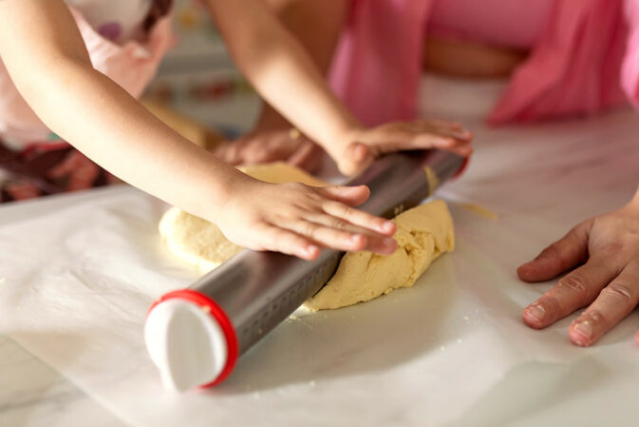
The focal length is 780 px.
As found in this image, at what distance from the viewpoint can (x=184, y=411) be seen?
41cm

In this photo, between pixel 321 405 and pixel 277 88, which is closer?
pixel 321 405

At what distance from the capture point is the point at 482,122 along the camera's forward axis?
3.34ft

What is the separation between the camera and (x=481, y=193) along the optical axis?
0.76 metres

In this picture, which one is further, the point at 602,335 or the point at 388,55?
the point at 388,55

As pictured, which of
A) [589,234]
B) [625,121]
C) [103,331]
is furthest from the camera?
[625,121]

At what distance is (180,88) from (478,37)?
1.16m

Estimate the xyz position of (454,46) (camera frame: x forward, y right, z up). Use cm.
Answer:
(104, 18, 23)

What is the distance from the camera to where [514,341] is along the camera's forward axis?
1.57 feet

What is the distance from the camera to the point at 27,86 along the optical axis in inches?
21.9

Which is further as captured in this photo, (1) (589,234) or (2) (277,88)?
(2) (277,88)

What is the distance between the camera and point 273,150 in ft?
2.71

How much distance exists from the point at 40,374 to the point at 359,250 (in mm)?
194

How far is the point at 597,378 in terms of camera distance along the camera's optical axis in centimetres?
45

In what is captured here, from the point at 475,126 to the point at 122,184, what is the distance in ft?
1.48

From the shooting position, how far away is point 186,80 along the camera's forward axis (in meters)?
2.05

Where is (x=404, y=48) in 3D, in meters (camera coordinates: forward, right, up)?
(1.04, 0.12, 0.22)

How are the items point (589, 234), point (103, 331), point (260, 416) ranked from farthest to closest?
1. point (589, 234)
2. point (103, 331)
3. point (260, 416)

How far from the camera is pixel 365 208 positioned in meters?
0.57

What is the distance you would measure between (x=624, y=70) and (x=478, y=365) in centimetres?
53

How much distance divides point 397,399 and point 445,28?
727 millimetres

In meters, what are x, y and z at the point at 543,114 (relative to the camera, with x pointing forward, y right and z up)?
(1.03, 0.30, 0.13)

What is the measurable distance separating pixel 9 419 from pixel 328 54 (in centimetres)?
70
